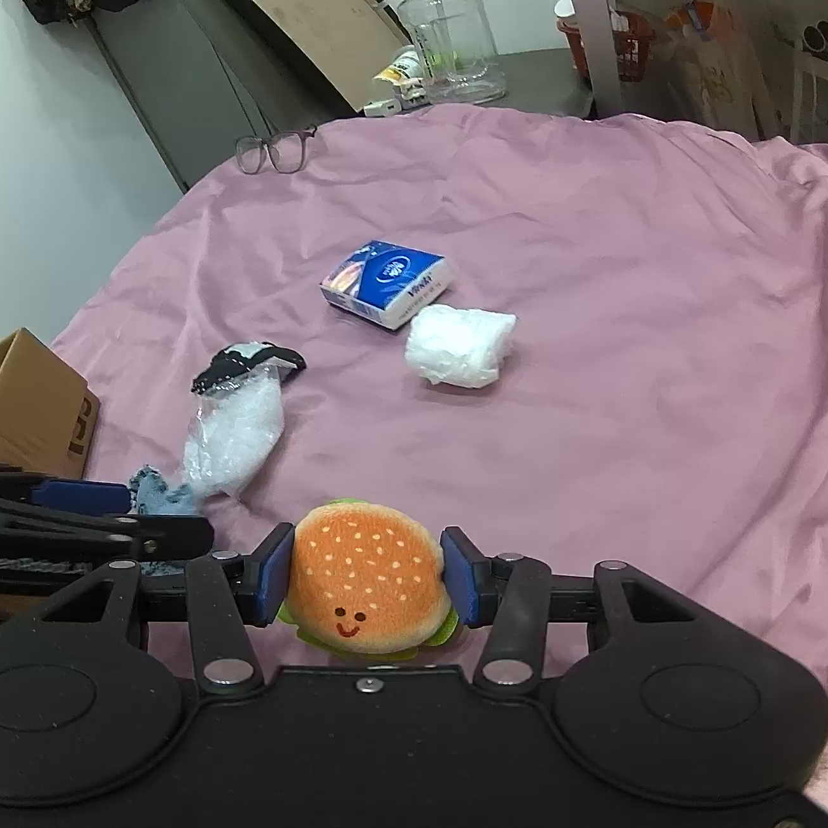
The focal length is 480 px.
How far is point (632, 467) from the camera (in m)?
0.17
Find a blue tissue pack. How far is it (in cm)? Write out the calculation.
Location: (381, 283)
Edges: (353, 313), (421, 251)
Size in pixels = √((421 − 353)² + (313 − 251)²) = 92 px
Real size ≈ 5.6 cm
Depth = focal length × real size ÷ size in pixels = 480 × 5.6 ÷ 92 = 29.2 cm
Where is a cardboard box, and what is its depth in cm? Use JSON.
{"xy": [17, 406], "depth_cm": 25.2}
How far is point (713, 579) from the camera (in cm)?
11.9
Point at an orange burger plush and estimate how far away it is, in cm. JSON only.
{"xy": [367, 590], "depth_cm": 11.8}
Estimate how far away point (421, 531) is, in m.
0.13
